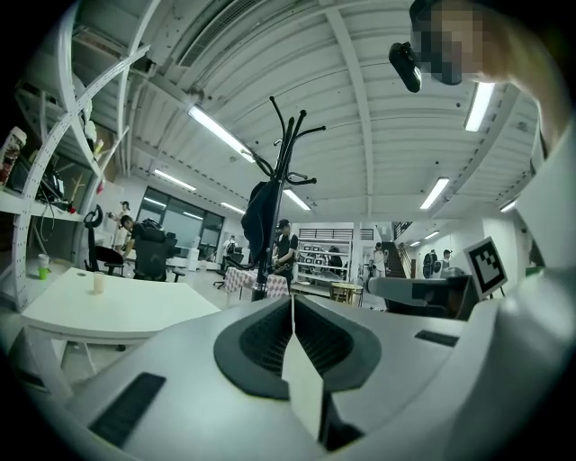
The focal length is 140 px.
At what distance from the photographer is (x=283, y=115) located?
151.1cm

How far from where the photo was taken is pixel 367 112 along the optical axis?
111.2cm

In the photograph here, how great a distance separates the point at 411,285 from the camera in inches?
4.77

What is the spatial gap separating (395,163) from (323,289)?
3500 millimetres

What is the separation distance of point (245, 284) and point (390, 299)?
185.6cm

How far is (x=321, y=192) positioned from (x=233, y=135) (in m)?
2.337

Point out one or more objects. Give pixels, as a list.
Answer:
- rack (286,171)

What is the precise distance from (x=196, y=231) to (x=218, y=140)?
3.635 metres

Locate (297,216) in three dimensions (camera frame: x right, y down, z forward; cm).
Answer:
(27.0, -44.1, 473.4)

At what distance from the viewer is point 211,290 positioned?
108.67 inches

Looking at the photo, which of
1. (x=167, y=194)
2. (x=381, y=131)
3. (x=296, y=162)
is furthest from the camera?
(x=167, y=194)

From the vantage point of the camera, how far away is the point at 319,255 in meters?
4.125

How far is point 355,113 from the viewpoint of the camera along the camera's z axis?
1290 millimetres

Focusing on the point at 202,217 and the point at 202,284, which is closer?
the point at 202,284

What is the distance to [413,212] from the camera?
314.3cm

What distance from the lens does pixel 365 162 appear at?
2045 mm

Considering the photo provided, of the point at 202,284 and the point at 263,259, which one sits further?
the point at 202,284

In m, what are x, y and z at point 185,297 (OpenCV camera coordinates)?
(-0.582, 0.385, 0.606)
